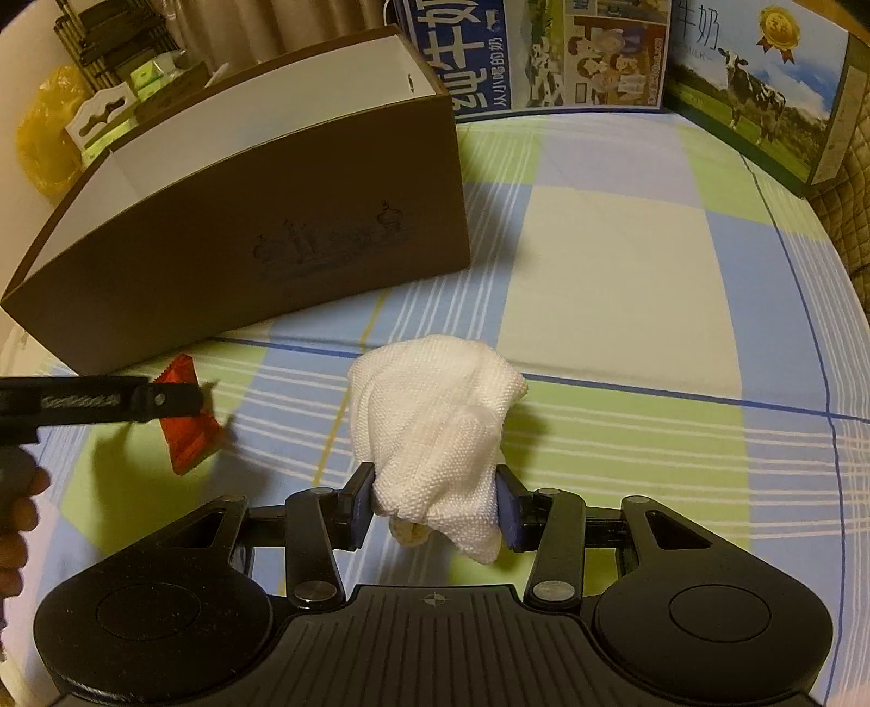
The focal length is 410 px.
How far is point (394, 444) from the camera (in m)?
0.127
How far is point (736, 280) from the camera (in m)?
0.220
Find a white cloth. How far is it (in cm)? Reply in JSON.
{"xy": [430, 401], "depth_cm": 13.5}
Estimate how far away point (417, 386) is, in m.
0.142
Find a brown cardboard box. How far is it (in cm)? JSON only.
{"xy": [306, 180], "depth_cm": 17.6}
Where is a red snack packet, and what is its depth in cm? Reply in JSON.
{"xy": [191, 438], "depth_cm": 20.8}
